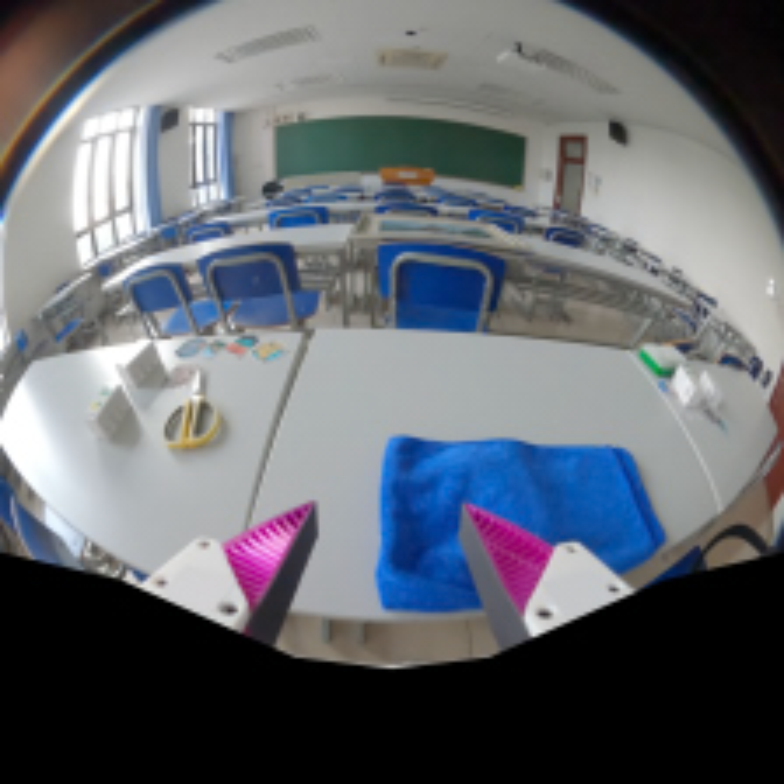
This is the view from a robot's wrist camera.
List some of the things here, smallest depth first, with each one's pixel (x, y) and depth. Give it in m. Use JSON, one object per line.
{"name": "blue towel", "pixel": [596, 498], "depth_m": 0.240}
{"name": "yellow-handled scissors", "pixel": [197, 421], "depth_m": 0.319}
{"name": "small white box", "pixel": [145, 365], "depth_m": 0.375}
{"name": "blue chair", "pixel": [152, 288], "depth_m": 0.887}
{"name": "blue chair", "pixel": [449, 288], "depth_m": 0.888}
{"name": "blue chair", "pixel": [264, 278], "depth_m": 0.948}
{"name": "blue chair", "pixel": [218, 229], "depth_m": 1.503}
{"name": "blue chair", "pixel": [309, 211], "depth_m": 1.637}
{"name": "blue chair", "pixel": [512, 225], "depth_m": 1.687}
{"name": "blue chair", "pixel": [561, 236], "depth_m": 1.703}
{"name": "green chalkboard", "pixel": [362, 141], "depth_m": 4.852}

